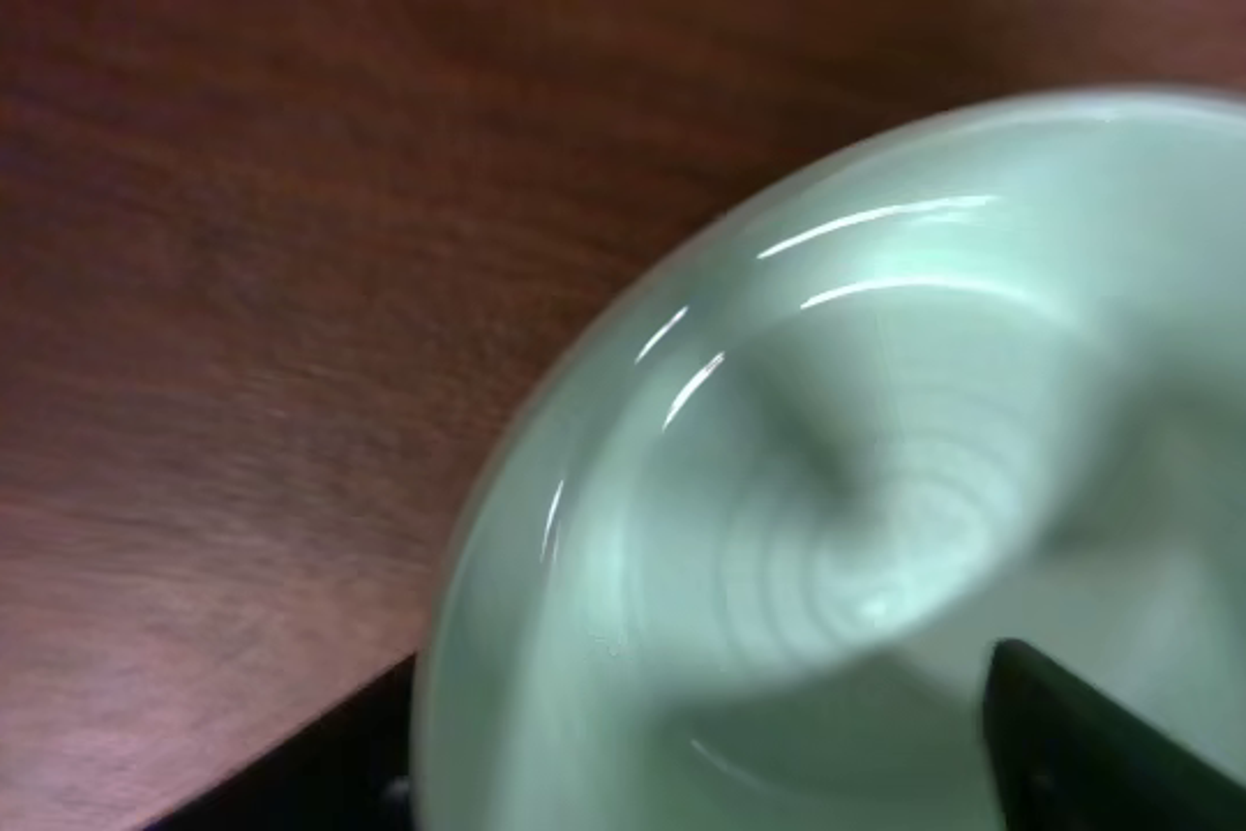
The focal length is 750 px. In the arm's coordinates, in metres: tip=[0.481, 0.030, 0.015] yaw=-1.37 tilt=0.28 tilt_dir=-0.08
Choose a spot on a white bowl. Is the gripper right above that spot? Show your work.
White bowl: pixel (1027, 391)
Spot straight below the gripper: (713, 618)
Offset right in the image ≈ 0.048 m
Offset up in the image ≈ 0.034 m
Image right, in the arm's axes = (cos(yaw), sin(yaw)) = (cos(-1.37), sin(-1.37)) = (0.199, -0.980)
Image up, in the arm's axes = (-sin(yaw), cos(yaw)) = (0.980, 0.199)
Move = offset right * image right + offset up * image up = 0.048 * (0.199, -0.980) + 0.034 * (0.980, 0.199) = (0.043, -0.040) m
Target = tip + move = (0.481, 0.030) + (0.043, -0.040) = (0.524, -0.010) m
Distance to move = sqrt(0.043^2 + (-0.040)^2) = 0.059 m
Lined up (within 0.02 m)? 0.059 >= 0.02, so no
